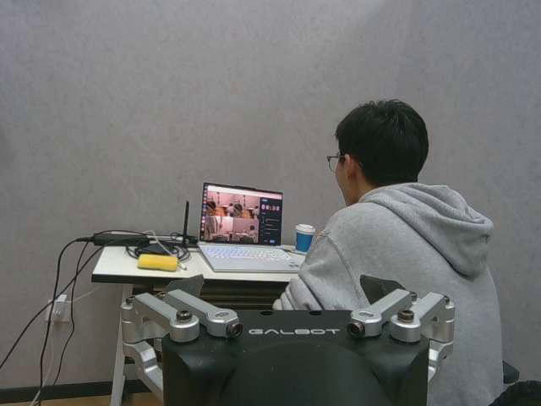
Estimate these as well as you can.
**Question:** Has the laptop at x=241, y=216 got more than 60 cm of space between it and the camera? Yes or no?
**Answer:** Yes

